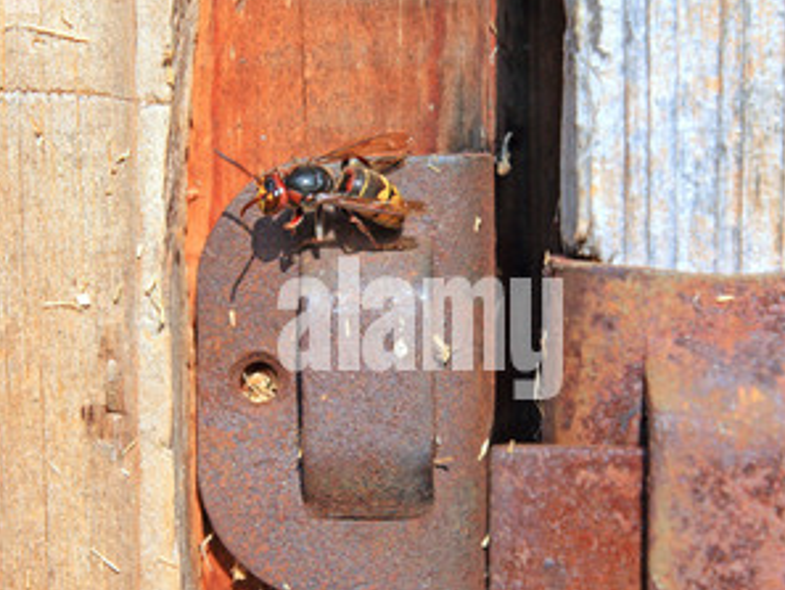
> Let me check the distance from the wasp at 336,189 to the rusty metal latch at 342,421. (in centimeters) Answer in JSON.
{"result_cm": 3.2}
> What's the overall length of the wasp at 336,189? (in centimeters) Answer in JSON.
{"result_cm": 2.4}
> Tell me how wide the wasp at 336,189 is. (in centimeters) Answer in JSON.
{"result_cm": 1.2}
